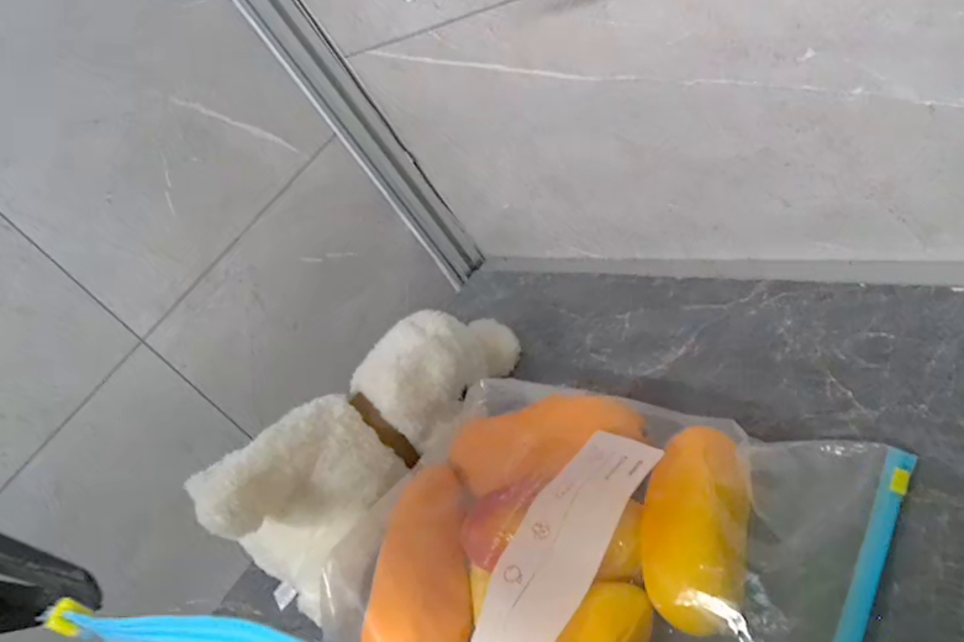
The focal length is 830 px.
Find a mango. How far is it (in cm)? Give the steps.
Position in the image: (700, 494)
Edge pixels: (692, 633), (698, 426)
Apparent span = √((698 - 692)² + (633 - 426)²) = 207 px
Real span ≈ 10.7 cm
Depth = focal length × real span / apparent span = 830 × 10.7 / 207 = 42.9 cm
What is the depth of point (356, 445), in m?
0.610
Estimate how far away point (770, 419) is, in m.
0.517
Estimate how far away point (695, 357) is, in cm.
59.4
